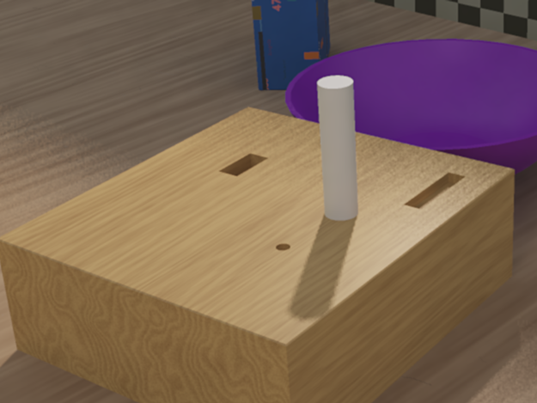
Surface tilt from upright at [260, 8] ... 0°
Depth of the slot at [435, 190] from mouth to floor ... 0.5 centimetres
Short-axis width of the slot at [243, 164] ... 1.1 centimetres
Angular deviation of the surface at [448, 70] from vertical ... 33°
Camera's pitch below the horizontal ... 26°
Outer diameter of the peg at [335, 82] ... 1.4 centimetres
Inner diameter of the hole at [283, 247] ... 0.6 centimetres
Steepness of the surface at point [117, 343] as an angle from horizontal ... 90°
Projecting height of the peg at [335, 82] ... 5.6 centimetres
